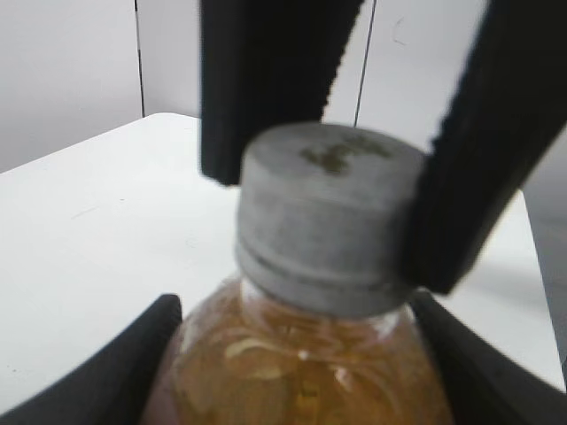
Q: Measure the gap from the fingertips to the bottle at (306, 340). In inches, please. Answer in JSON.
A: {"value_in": 1.8}
